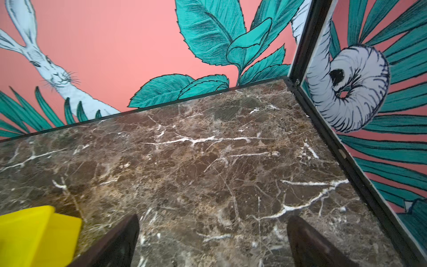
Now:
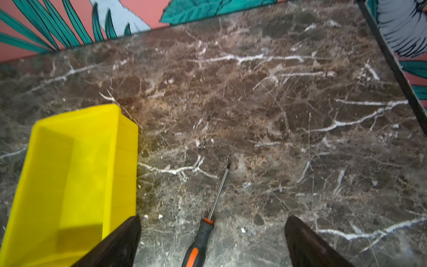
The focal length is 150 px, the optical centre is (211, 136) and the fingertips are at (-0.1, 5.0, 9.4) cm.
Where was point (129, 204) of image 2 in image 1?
out of view
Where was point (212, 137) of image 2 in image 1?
[158, 231]
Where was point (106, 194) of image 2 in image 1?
out of view
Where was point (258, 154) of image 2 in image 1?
[207, 251]
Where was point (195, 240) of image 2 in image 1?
out of view
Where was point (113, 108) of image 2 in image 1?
[44, 211]
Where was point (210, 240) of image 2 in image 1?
out of view
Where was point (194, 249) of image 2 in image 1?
out of view
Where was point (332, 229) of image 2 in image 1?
out of view
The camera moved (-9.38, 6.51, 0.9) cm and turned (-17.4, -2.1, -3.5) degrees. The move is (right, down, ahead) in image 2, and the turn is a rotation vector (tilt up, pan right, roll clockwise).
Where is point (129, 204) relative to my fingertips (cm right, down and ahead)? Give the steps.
Same point in image 1: out of view, so can't triangulate
Estimated depth ~ 26.7 cm
Right of the camera ~ -14.5 cm
Down from the camera ~ 11.2 cm
From the fingertips = (right, down, depth) - fingertips = (-14.5, 11.2, 26.7) - (-0.1, 5.0, 9.4) = (-14.4, 6.2, 17.3) cm
Between the fingers? no
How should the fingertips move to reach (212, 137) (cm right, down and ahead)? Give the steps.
Same point in image 1: (158, 231)
Lens distortion: small
Without the rotation = (158, 231) rotated by (17.4, 2.1, 3.5) degrees = (167, 173)
Shift in x = 167 - 212 = -45 px
Pixels from centre = 167 - 211 = -44 px
Depth = (focal length * move right - pixels from centre * move ahead) / shift = (150 * (-9.38) - (-44) * 0.9) / (-45) = (-1407 - (-39.6)) / (-45) = -1367.4 / (-45) = 30.4 cm
Right of the camera = (x - centre x) * depth / focal length = (212 - 211) * 30.4 / 150 = 0.2 cm
Down from the camera = (y - centre y) * depth / focal length = (137 - 136) * 30.4 / 150 = 0.2 cm
From the fingertips = (right, down, depth) - fingertips = (0.2, 0.2, 30.4) - (-0.1, 5.0, 9.4) = (0.3, -4.8, 21.0) cm
Between the fingers? no
